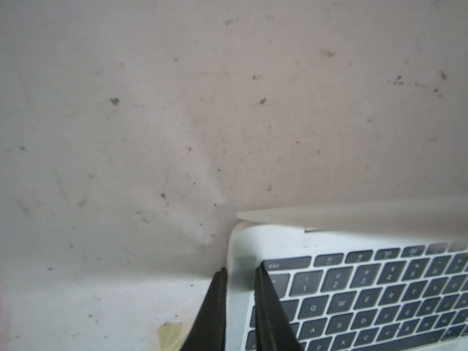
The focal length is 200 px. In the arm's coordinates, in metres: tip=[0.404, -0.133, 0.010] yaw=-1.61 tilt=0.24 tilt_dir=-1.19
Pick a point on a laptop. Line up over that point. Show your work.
Laptop: pixel (397, 275)
Spot straight below the gripper: (239, 282)
Gap right in the picture ≈ 0.096 m
Gap up in the picture ≈ -0.017 m (measured in the arm's xy plane; from this camera angle, the point appears above the landing spot)
Picture right, in the arm's axes = (cos(yaw), sin(yaw)) = (cos(-1.61), sin(-1.61)) = (-0.039, -0.999)
Picture up, in the arm's axes = (-sin(yaw), cos(yaw)) = (0.999, -0.039)
Move = gap right × picture right + gap up × picture up = 0.096 × (-0.039, -0.999) + (-0.017) × (0.999, -0.039) = (-0.021, -0.095) m
Target = tip + move = (0.404, -0.133) + (-0.021, -0.095) = (0.383, -0.228) m
Length of the move = √((-0.021)² + (-0.095)²) = 0.097 m
Lined up to begin with (within 0.02 m)? 0.097 ≥ 0.02, so no
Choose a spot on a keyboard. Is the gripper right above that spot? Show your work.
Keyboard: pixel (395, 298)
Spot straight below the gripper: (239, 282)
Gap right in the picture ≈ 0.104 m
Gap up in the picture ≈ -0.039 m
Picture right, in the arm's axes = (cos(yaw), sin(yaw)) = (cos(-1.61), sin(-1.61)) = (-0.039, -0.999)
Picture up, in the arm's axes = (-sin(yaw), cos(yaw)) = (0.999, -0.039)
Move = gap right × picture right + gap up × picture up = 0.104 × (-0.039, -0.999) + (-0.039) × (0.999, -0.039) = (-0.043, -0.102) m
Target = tip + move = (0.404, -0.133) + (-0.043, -0.102) = (0.361, -0.235) m
Length of the move = √((-0.043)² + (-0.102)²) = 0.111 m
Lined up (within 0.02 m)? 0.111 ≥ 0.02, so no
